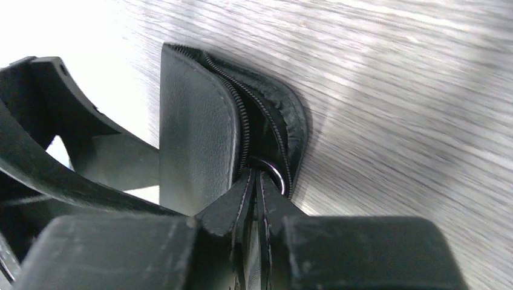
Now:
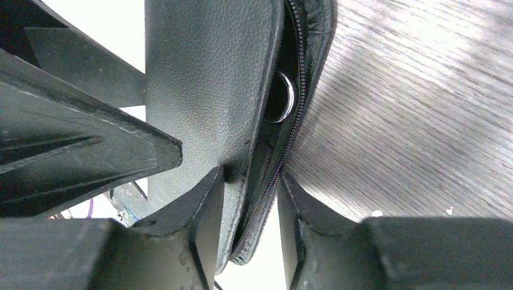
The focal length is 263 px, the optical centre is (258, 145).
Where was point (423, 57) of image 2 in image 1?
[340, 150]
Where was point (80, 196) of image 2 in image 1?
moved
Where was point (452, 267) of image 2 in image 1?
on the gripper
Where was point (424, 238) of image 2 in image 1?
on the gripper
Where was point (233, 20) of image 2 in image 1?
[202, 129]
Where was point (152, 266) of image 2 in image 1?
on the gripper
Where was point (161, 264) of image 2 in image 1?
on the gripper
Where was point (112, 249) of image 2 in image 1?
on the gripper
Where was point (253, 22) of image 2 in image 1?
[215, 132]
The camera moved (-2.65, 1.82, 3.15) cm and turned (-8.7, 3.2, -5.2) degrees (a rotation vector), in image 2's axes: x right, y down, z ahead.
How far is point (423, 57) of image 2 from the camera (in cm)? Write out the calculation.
Same point in image 1: (340, 150)
Lens distortion: small
With the camera's turn undone = (340, 150) rotated by (8.7, -3.2, 5.2) degrees = (326, 117)
Disparity in x = 326 - 423 = -97 px
Pixels from centre = 326 - 258 = 68 px
Depth = (focal length · move right - pixels from centre · move ahead) / disparity = (263 · (-2.65) - 68 · 3.15) / (-97) = (-696.95 - 214.2) / (-97) = -911.15 / (-97) = 9.4 cm
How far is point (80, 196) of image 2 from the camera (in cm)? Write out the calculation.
Same point in image 1: it moved, so can't triangulate
Estimated depth ≈ 10.2 cm
